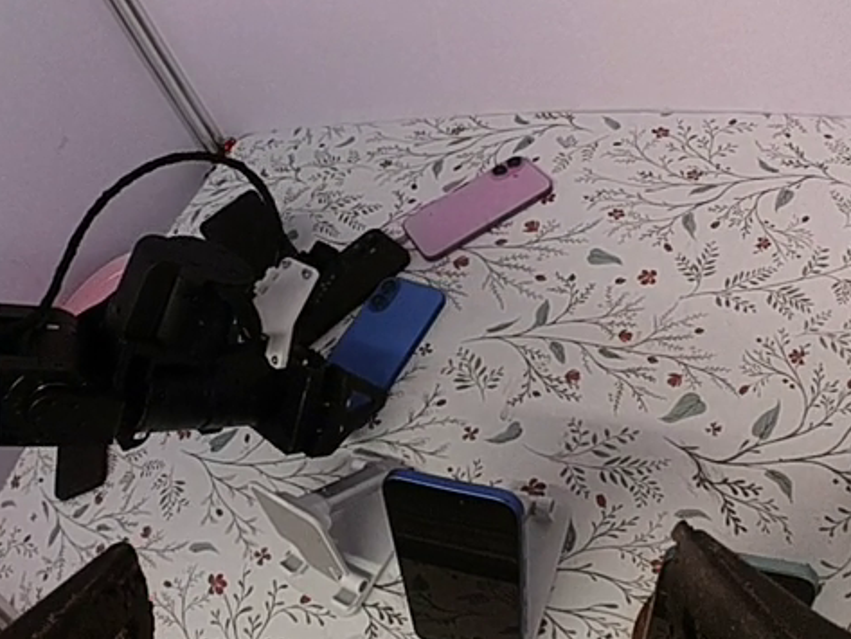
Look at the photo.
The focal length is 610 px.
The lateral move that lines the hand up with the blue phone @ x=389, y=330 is 8 mm left.
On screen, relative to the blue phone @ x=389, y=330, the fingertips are lower.
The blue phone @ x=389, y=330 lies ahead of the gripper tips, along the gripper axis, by 391 mm.
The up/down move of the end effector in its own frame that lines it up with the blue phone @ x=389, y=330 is 186 mm down.
